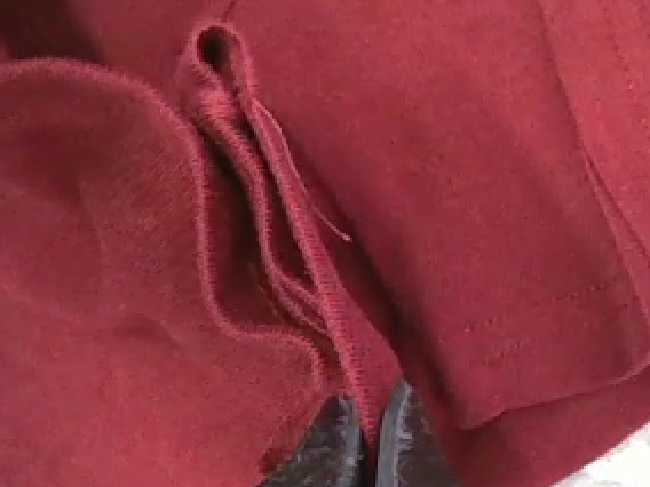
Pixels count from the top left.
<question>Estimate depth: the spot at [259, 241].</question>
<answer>Maybe 171 millimeters.</answer>
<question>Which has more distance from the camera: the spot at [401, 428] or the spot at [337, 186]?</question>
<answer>The spot at [337, 186] is further away.</answer>
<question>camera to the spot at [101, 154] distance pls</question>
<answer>The spot at [101, 154] sits about 168 millimeters away.</answer>
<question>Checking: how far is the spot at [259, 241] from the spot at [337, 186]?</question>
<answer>It's about 34 millimeters.</answer>
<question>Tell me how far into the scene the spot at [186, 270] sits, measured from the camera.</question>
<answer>Around 179 millimeters.</answer>
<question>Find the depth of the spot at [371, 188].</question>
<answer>The spot at [371, 188] sits about 198 millimeters away.</answer>
